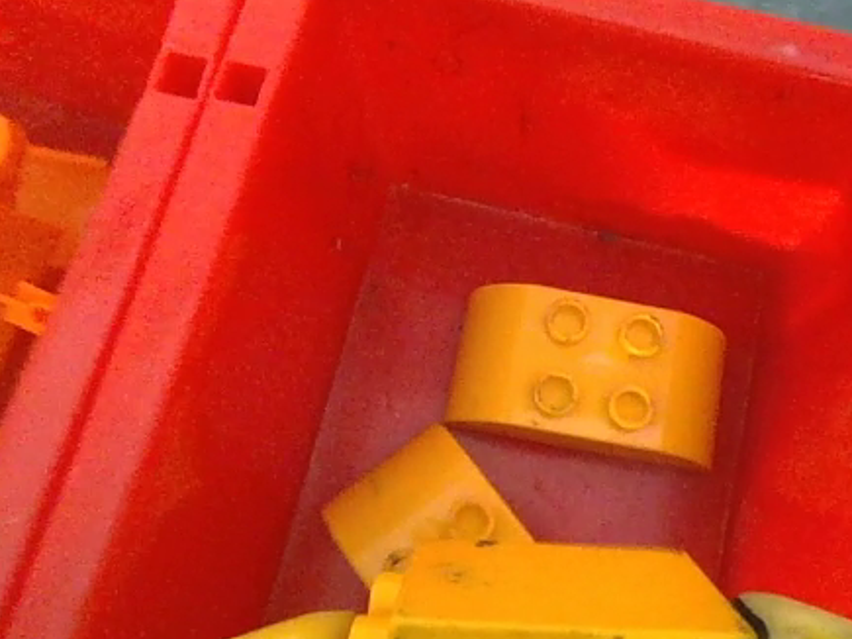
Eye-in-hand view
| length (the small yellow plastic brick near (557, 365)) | 58 millimetres |
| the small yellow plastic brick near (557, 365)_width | 32 millimetres |
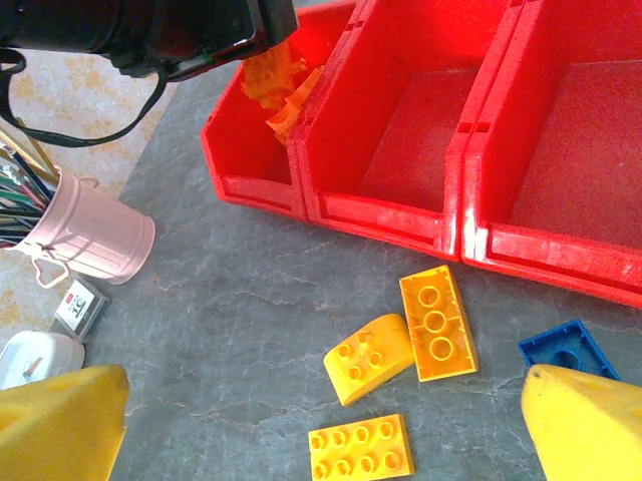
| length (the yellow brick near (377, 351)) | 58 millimetres |
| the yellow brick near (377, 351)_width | 34 millimetres |
